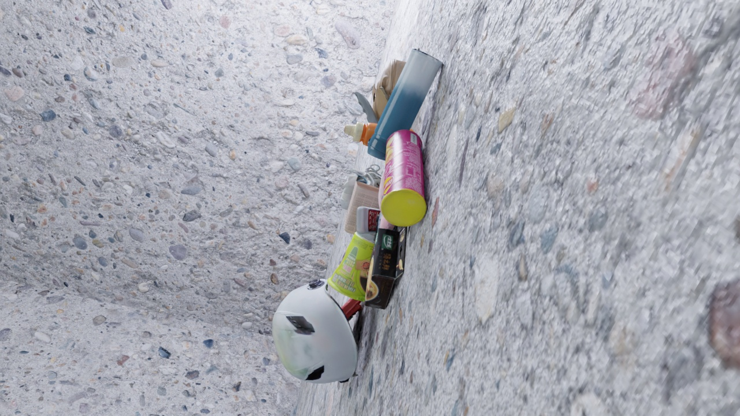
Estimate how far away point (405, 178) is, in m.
0.881
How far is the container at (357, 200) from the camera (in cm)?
122.5
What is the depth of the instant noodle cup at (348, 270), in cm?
111.2
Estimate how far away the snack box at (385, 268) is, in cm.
98.1
